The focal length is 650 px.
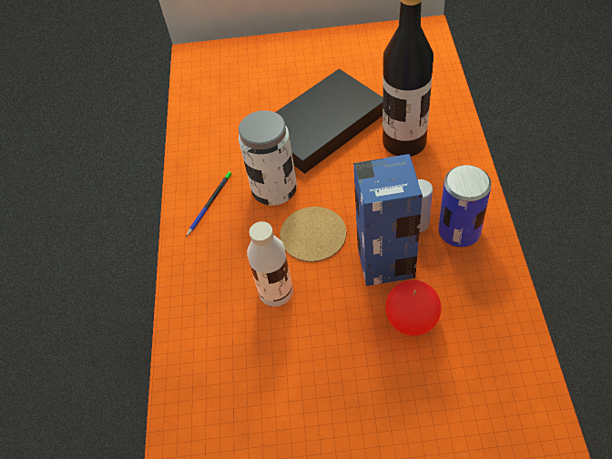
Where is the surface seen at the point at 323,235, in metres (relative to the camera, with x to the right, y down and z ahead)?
(0.028, 0.009, 1.023)

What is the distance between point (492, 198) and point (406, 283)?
255 mm

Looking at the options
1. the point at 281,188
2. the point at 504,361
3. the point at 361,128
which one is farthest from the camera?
the point at 361,128

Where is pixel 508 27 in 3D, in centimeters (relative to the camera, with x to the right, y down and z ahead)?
(79.1, -78.8, 252.1)

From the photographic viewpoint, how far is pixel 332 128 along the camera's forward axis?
1115 millimetres

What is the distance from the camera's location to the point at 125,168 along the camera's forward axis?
2.258m

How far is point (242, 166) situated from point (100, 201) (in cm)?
119.4

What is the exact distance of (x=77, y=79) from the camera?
2553 mm

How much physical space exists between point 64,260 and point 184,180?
109.1 cm

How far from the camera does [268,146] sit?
3.146 feet

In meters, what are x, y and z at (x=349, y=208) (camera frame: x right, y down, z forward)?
(0.070, -0.035, 1.055)

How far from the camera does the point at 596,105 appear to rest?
224.0 centimetres

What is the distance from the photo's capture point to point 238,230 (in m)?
1.049

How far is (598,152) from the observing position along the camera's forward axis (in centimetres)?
211.5

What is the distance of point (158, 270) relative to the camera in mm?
1018

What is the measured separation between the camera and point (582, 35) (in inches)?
96.86

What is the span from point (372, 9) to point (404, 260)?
66.7 cm

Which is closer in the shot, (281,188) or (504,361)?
(504,361)

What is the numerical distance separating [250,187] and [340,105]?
22.8cm

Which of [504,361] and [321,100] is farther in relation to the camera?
[321,100]

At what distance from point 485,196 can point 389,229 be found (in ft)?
0.503

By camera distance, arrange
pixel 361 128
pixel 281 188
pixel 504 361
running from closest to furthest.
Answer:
pixel 504 361 → pixel 281 188 → pixel 361 128

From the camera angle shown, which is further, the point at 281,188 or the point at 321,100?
the point at 321,100
